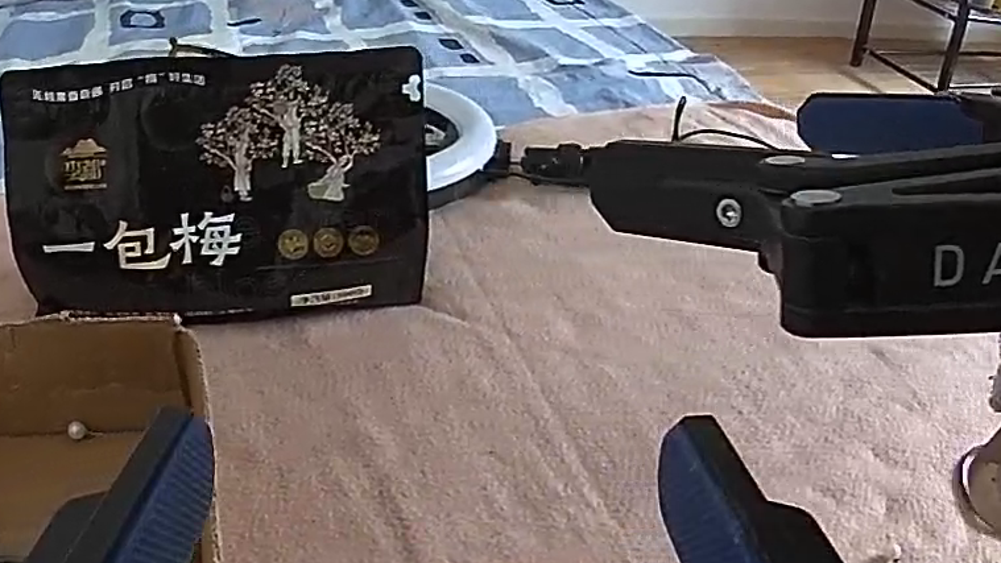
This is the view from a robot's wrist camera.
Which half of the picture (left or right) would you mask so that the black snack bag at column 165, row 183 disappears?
left
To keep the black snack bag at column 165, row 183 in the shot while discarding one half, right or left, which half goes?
right
